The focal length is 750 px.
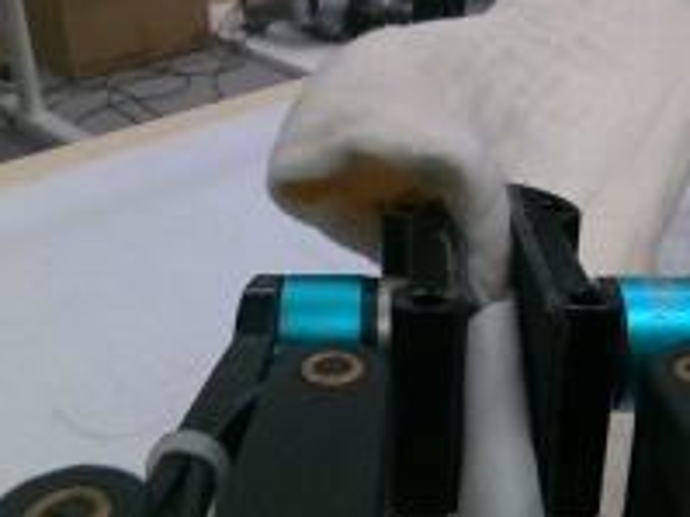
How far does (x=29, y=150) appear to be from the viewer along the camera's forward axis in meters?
1.958

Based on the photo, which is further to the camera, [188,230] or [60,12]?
[60,12]

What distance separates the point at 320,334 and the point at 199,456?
2.1 cm

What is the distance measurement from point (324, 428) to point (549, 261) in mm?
39

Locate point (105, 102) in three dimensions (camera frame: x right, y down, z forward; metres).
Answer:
(-0.697, -0.460, 2.225)

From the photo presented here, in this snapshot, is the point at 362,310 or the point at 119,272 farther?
the point at 119,272

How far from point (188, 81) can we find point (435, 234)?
2.394 meters

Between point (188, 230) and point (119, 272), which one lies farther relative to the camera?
point (188, 230)

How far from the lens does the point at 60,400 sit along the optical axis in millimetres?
309

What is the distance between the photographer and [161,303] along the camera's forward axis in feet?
1.186

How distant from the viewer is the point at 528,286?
9.3 centimetres

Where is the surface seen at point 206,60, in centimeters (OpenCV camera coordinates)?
(-46.5, -67.0, 253.9)

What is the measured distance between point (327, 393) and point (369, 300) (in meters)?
0.018

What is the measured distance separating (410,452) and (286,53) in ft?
8.316

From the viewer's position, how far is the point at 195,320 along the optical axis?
0.350 m

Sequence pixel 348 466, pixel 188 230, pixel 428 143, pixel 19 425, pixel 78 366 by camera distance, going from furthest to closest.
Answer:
pixel 188 230 > pixel 78 366 > pixel 19 425 > pixel 428 143 > pixel 348 466

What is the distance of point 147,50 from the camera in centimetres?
246.7

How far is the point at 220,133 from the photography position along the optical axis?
1.713ft

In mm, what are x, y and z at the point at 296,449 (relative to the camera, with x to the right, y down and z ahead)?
(-4, 15, 63)

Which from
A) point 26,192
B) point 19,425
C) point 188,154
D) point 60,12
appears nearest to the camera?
point 19,425

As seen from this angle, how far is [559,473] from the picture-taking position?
0.083 meters

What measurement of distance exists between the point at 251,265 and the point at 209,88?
2.041 m

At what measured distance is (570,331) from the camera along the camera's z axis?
3.08 inches
